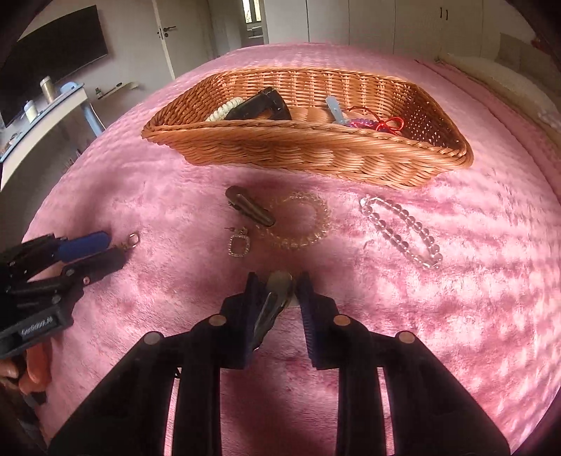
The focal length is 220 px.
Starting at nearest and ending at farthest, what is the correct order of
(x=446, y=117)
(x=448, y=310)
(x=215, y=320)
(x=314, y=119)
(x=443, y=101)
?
1. (x=215, y=320)
2. (x=448, y=310)
3. (x=446, y=117)
4. (x=314, y=119)
5. (x=443, y=101)

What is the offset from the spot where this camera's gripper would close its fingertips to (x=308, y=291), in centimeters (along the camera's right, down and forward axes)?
(1.3, -0.5, -2.6)

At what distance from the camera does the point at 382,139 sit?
114 mm

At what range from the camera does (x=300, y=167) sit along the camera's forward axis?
7.09 inches

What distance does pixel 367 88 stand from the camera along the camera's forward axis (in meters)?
0.224

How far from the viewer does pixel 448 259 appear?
0.405ft

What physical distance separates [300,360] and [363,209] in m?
0.114

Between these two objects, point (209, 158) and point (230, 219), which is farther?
point (209, 158)

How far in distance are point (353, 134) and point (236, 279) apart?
0.114m

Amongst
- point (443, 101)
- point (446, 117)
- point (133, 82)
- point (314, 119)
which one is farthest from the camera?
point (133, 82)

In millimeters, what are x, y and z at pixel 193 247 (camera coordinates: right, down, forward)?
(-62, 14, 147)

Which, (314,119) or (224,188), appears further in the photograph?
(314,119)

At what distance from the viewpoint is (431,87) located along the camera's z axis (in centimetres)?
39.8

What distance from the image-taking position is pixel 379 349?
6.5 centimetres

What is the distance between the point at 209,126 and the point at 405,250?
0.544ft

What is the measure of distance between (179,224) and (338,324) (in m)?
0.139

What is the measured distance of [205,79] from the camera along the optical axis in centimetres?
23.3

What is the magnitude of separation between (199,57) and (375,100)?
107.81 inches

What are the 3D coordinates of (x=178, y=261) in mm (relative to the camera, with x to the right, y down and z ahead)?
(-71, 23, 141)

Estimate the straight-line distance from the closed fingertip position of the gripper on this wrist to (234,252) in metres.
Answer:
0.039

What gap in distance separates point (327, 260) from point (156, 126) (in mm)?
192

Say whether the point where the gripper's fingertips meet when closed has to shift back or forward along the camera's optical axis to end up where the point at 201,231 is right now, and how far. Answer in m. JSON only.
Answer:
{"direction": "forward", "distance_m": 0.026}

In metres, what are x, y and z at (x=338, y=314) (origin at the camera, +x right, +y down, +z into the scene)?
(0.025, 0.037, 0.085)

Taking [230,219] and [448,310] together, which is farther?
[230,219]

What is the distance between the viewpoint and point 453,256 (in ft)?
0.407

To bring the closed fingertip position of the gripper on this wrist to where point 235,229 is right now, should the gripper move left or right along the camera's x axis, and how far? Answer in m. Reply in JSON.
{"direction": "left", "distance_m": 0.033}

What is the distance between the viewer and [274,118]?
0.175 meters
